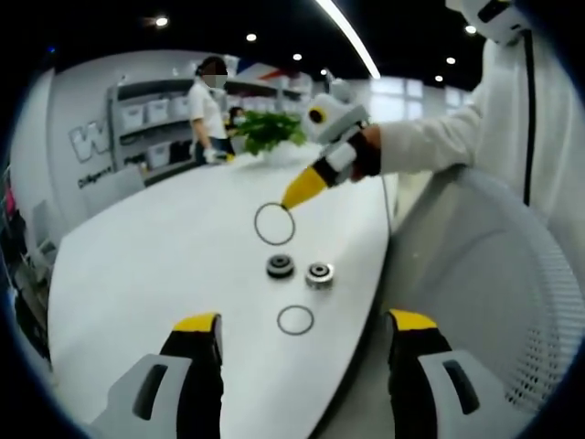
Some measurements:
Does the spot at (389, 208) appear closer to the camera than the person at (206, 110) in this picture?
yep

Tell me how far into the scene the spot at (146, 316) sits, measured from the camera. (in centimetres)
Depth: 20 centimetres.

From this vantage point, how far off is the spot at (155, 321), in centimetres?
The spot at (155, 321) sits about 20 centimetres away.

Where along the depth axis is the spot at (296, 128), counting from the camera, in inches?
I'd estimate 34 inches.

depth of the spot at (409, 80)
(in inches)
It's roughly 133 inches from the lens.

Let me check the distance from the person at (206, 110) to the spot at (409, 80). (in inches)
roughly 201 inches

